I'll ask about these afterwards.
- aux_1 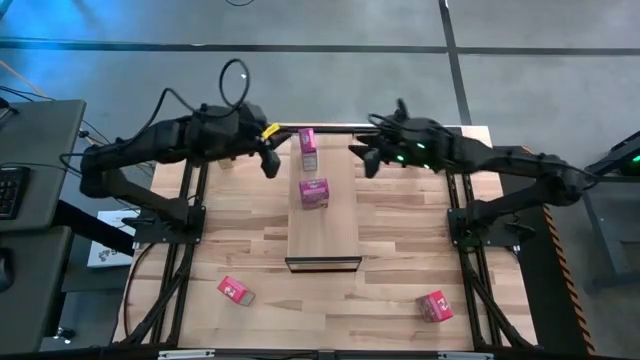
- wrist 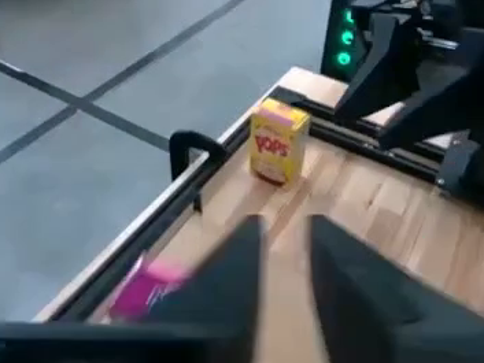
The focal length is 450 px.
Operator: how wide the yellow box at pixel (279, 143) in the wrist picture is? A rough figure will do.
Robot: 79 mm
